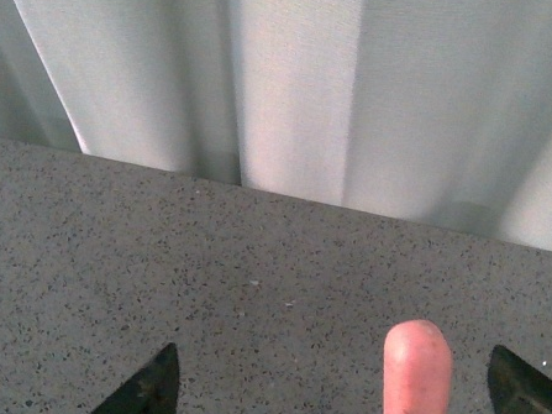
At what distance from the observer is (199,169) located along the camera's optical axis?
1.256 feet

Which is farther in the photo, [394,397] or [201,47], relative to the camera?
[201,47]

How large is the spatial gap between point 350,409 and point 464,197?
0.173m

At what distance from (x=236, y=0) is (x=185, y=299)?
171 millimetres

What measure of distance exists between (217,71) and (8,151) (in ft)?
0.576

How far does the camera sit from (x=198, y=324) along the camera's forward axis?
11.27 inches

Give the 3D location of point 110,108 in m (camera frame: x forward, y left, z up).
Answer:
(0.329, 0.108, 0.064)

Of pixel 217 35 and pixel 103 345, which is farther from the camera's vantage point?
pixel 217 35

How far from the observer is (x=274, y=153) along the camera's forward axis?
1.087 ft

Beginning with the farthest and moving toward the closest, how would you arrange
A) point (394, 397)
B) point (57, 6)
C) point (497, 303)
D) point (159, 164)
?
1. point (159, 164)
2. point (497, 303)
3. point (57, 6)
4. point (394, 397)

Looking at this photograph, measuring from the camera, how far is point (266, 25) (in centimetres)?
25.8

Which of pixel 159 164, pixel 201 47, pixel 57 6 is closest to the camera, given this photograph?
pixel 57 6

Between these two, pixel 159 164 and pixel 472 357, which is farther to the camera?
pixel 159 164

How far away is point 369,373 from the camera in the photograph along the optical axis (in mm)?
267

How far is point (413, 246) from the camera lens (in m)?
0.322

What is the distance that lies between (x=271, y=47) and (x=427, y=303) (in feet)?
0.570

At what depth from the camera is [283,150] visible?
1.063ft

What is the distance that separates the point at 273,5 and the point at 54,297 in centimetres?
20.9

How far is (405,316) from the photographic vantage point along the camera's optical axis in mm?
289

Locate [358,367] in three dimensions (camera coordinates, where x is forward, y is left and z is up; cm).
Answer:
(26.9, -4.7, -9.0)

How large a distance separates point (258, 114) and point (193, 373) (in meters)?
0.161

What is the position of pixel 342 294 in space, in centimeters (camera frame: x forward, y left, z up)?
(29.9, -4.1, -5.4)

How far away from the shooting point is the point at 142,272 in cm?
30.9
